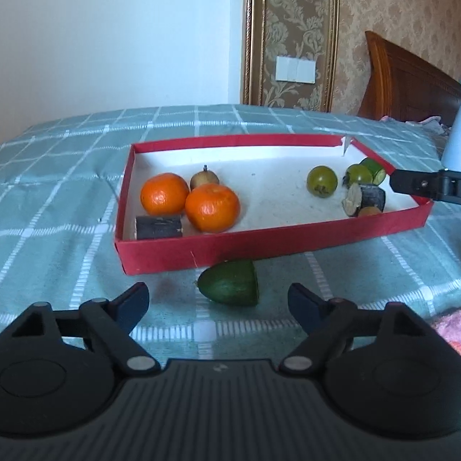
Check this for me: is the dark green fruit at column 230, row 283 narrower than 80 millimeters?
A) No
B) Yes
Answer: B
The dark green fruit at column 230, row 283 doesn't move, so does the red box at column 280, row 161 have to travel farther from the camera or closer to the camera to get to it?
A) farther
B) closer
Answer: B
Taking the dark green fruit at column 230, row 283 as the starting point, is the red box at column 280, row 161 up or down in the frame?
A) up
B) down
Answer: A
